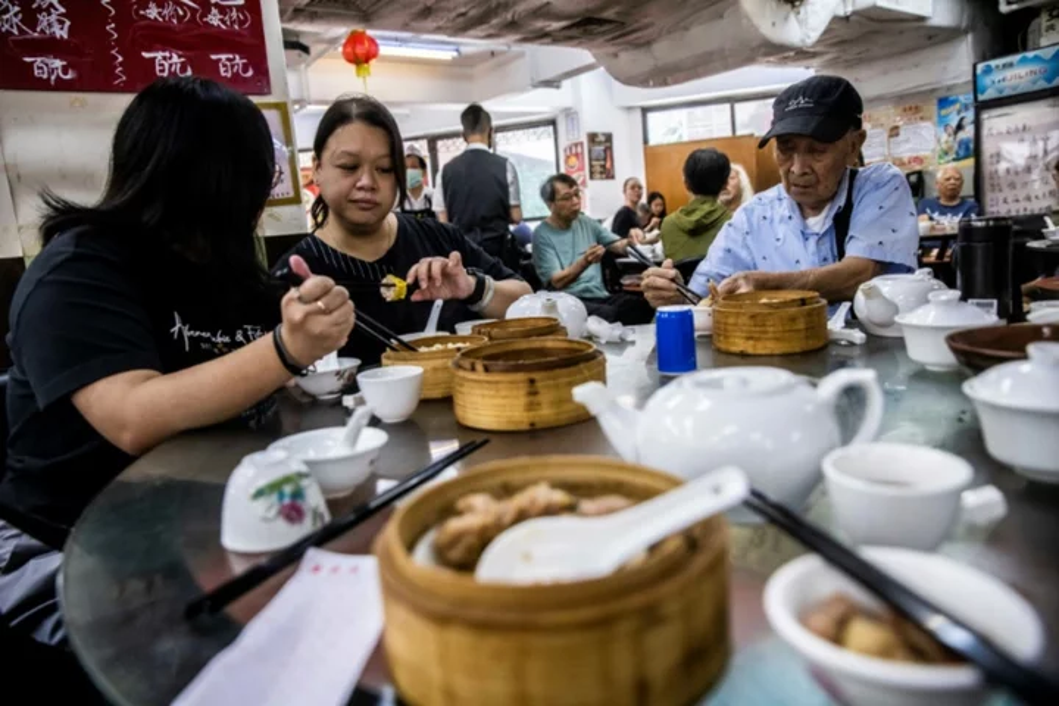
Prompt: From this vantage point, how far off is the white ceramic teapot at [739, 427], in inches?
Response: Approximately 22.3in

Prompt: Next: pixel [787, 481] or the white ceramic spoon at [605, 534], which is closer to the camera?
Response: The white ceramic spoon at [605, 534]

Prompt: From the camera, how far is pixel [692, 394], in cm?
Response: Approximately 59.1cm

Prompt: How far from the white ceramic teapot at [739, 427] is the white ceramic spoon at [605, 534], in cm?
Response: Approximately 14.5cm

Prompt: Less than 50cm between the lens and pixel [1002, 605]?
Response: Yep

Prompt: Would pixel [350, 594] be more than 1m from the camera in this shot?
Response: Nope

